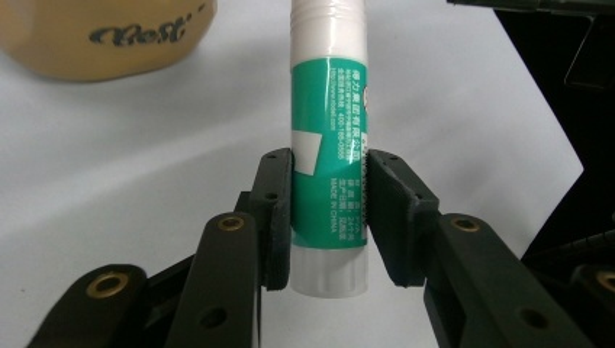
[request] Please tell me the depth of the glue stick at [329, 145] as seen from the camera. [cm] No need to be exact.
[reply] Roughly 9 centimetres from the viewpoint.
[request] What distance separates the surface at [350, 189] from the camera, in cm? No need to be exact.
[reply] Somewhere near 9 centimetres.
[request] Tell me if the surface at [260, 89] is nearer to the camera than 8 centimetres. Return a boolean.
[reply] False
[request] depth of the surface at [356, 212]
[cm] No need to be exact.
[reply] The camera is 9 centimetres from the surface at [356, 212].
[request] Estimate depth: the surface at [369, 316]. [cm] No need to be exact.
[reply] 16 centimetres or so.
